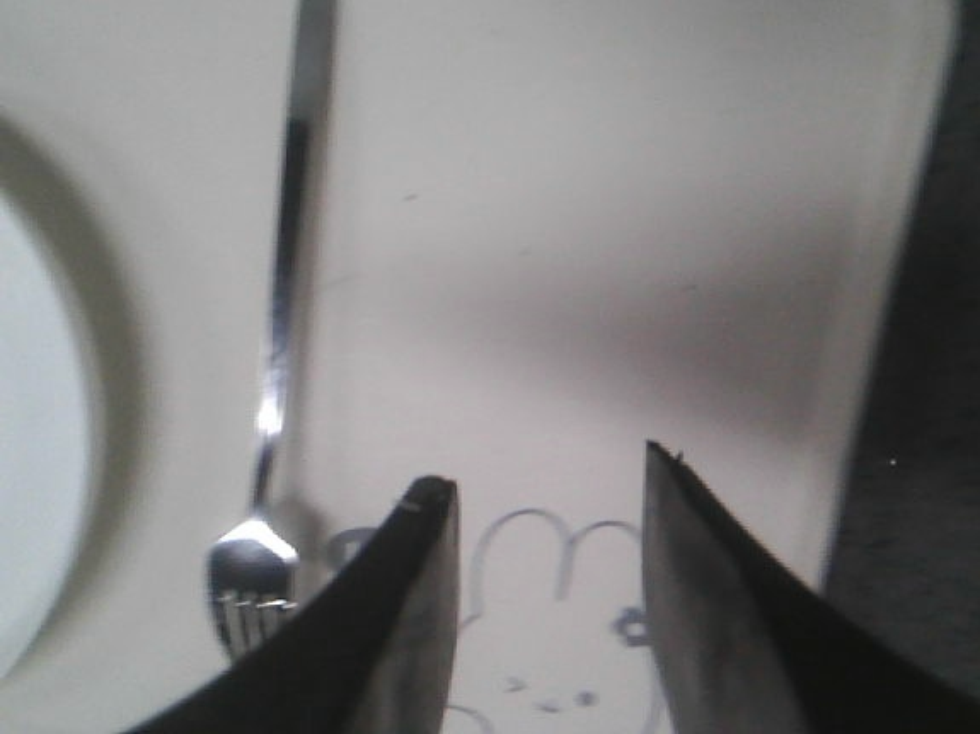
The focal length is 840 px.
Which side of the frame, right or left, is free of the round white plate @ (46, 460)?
right

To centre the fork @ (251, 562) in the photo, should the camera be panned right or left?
left

